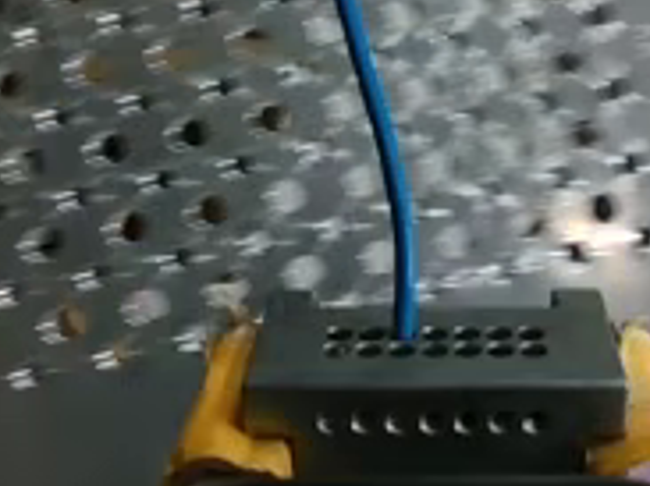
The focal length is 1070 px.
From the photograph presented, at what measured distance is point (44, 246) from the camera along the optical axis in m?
0.266

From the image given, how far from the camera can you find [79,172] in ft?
0.873

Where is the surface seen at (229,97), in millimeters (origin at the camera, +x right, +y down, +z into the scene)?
(-24, -36, 268)

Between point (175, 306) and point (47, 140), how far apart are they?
51 millimetres

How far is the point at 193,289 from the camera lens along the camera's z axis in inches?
10.55

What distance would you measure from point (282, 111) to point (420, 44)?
0.039m

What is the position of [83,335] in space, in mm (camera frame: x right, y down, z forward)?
(-58, 22, 267)

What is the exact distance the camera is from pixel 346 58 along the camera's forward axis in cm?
27.0

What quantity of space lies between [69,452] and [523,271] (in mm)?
121

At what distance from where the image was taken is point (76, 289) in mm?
266

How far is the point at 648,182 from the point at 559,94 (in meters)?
0.033

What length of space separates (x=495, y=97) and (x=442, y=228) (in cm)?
3.7

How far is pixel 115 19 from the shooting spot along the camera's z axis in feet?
0.874

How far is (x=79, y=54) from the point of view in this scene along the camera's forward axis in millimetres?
266

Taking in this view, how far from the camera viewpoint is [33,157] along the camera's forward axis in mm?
266

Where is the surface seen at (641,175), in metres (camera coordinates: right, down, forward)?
(0.083, -0.018, 0.274)

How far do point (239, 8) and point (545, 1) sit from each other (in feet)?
0.257

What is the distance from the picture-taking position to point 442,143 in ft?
0.890
